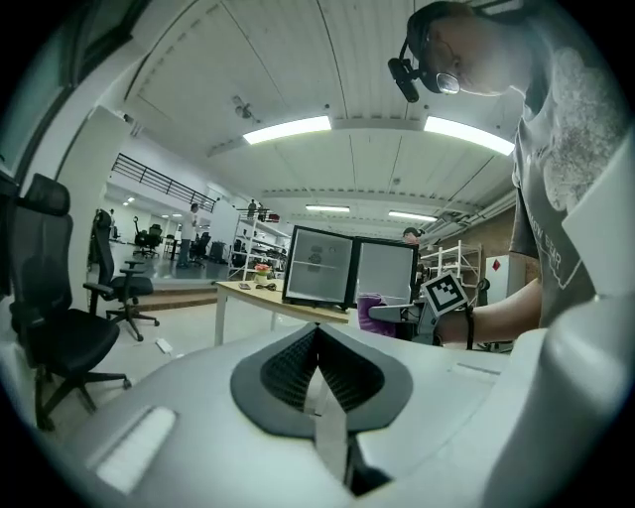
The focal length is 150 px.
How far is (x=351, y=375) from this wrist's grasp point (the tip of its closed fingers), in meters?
0.046

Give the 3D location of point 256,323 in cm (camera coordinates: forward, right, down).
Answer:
(201.9, -90.8, 108.1)

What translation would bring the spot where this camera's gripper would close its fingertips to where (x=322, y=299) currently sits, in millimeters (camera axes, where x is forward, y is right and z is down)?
(837, 28, 256)

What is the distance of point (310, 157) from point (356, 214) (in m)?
2.380

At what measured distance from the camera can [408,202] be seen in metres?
3.058

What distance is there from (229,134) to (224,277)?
318.6cm

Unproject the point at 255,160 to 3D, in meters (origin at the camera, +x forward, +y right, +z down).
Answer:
(2.626, -1.248, -1.850)

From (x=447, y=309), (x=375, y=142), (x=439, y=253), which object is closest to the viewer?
(x=447, y=309)

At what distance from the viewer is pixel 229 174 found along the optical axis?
10.344ft

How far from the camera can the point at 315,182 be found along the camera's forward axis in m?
3.259

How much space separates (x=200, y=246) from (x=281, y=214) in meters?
2.730

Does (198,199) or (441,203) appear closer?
(441,203)

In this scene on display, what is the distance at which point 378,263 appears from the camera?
2.911 feet

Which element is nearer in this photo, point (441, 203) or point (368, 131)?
point (368, 131)

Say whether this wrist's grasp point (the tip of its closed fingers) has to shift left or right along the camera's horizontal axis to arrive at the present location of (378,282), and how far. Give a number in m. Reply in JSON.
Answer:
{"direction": "right", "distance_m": 0.366}

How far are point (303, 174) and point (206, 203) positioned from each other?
309.6cm

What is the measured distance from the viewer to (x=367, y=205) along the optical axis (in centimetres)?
375.7

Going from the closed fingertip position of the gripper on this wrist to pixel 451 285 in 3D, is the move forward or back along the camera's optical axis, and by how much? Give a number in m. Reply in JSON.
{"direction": "forward", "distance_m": 0.094}

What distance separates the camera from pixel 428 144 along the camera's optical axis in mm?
1552

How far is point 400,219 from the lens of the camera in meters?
4.045

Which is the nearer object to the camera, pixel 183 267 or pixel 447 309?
pixel 447 309

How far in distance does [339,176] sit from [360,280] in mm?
2647

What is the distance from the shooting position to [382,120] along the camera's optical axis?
4.545 feet

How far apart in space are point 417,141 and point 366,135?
2.380 feet

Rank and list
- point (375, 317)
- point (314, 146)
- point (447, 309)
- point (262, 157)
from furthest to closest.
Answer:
point (262, 157)
point (314, 146)
point (375, 317)
point (447, 309)

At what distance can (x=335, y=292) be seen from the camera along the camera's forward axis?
973 mm

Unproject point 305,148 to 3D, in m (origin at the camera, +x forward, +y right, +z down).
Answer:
(2.215, -0.205, -1.734)
